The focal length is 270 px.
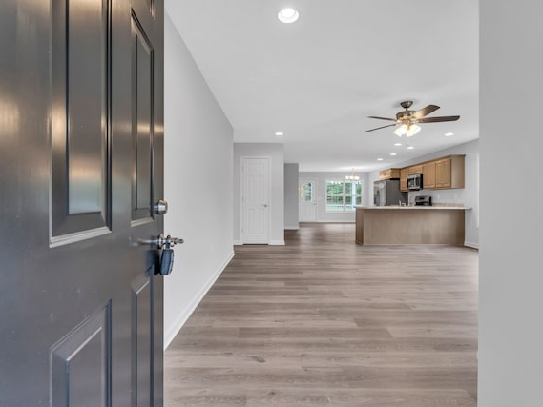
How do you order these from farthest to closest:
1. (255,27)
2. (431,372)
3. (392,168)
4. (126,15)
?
(392,168) > (255,27) > (431,372) > (126,15)

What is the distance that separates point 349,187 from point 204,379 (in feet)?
39.2

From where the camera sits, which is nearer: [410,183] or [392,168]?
[410,183]

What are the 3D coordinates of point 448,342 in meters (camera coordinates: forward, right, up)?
(1.93, 1.29, -1.01)

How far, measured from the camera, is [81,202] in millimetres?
535

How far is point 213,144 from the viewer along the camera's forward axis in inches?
132

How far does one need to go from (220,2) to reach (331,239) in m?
6.07

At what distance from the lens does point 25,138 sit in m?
0.39

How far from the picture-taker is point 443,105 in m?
3.64

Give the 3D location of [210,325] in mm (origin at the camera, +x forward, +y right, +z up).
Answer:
(2212, -491, -992)

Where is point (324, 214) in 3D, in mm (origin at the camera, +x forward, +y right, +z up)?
(12543, 2521, -533)

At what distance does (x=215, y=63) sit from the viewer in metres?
2.63

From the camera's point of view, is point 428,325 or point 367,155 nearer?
point 428,325

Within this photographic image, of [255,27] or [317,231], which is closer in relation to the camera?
[255,27]

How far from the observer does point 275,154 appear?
6.14 meters

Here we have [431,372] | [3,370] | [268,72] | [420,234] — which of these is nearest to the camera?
[3,370]

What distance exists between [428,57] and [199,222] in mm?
2669

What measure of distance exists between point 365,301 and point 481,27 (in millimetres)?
2393

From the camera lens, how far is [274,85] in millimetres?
3098

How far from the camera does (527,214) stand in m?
0.81

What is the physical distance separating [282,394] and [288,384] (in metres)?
0.08

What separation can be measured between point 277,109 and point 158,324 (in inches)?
137

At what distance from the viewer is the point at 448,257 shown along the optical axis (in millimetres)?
4806
